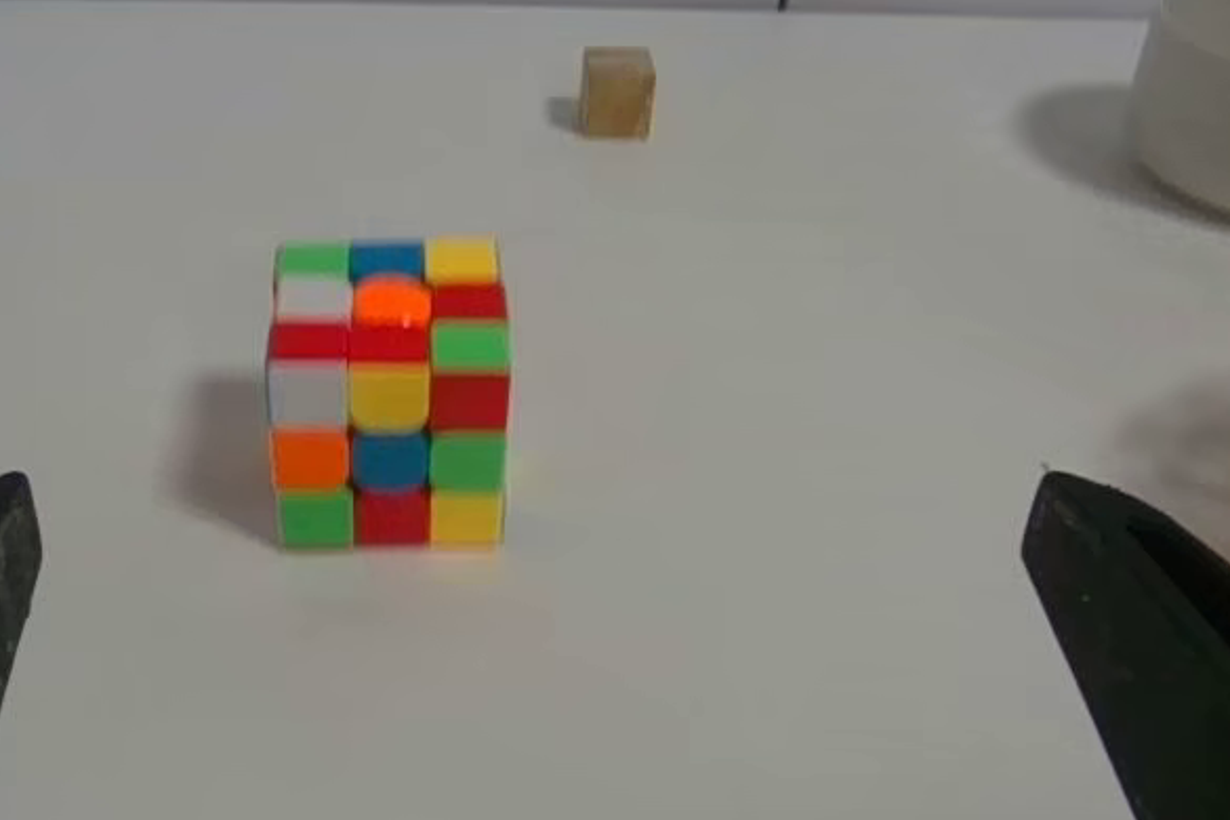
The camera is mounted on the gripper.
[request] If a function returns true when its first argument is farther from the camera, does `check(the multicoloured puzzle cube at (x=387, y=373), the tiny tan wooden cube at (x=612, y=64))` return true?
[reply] no
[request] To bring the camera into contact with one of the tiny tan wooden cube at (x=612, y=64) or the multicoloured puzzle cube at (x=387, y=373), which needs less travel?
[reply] the multicoloured puzzle cube
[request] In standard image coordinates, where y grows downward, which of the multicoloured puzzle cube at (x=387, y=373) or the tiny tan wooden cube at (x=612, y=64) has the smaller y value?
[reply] the tiny tan wooden cube
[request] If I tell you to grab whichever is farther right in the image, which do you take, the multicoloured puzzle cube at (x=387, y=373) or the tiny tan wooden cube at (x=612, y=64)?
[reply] the tiny tan wooden cube
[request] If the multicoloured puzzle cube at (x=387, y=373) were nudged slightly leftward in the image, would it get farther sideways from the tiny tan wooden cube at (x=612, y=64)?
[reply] yes
